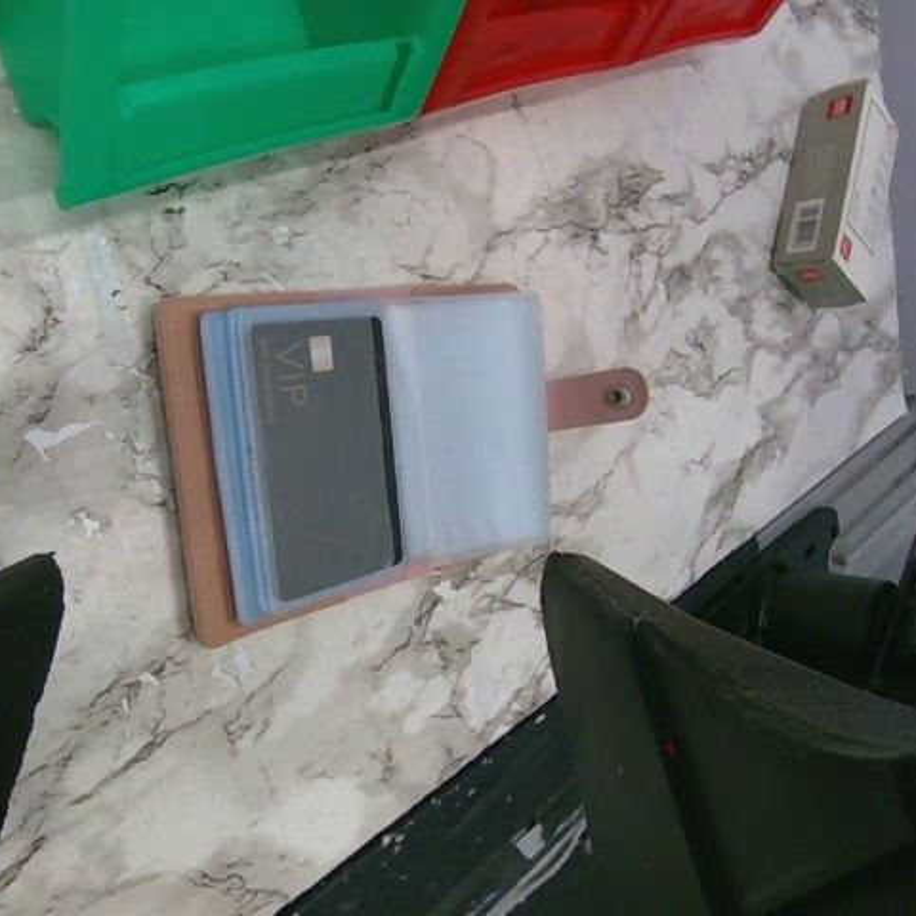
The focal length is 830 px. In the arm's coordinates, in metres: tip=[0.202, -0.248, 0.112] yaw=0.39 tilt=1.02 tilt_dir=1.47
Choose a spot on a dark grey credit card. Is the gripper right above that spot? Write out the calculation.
Dark grey credit card: at (327, 460)
Where the gripper would land: (85, 528)
Offset right in the image ≈ 0.075 m
Offset up in the image ≈ 0.018 m
Image right, in the arm's axes = (cos(yaw), sin(yaw)) = (cos(0.39), sin(0.39)) = (0.925, 0.380)
Image up, in the arm's axes = (-sin(yaw), cos(yaw)) = (-0.380, 0.925)
Move = offset right × image right + offset up × image up = 0.075 × (0.925, 0.380) + 0.018 × (-0.380, 0.925) = (0.063, 0.045) m
Target = tip + move = (0.202, -0.248) + (0.063, 0.045) = (0.265, -0.203) m
Distance to move = √(0.063² + 0.045²) = 0.077 m
Lined up (within 0.02 m)? 0.077 ≥ 0.02, so no
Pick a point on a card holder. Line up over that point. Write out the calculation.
Card holder: at (182, 460)
Where the gripper would land: (85, 528)
Offset right in the image ≈ 0.026 m
Offset up in the image ≈ 0.019 m
Image right, in the arm's axes = (cos(yaw), sin(yaw)) = (cos(0.39), sin(0.39)) = (0.925, 0.380)
Image up, in the arm's axes = (-sin(yaw), cos(yaw)) = (-0.380, 0.925)
Move = offset right × image right + offset up × image up = 0.026 × (0.925, 0.380) + 0.019 × (-0.380, 0.925) = (0.017, 0.027) m
Target = tip + move = (0.202, -0.248) + (0.017, 0.027) = (0.219, -0.221) m
Distance to move = √(0.017² + 0.027²) = 0.032 m
Already lined up (within 0.02 m)? 0.032 ≥ 0.02, so no
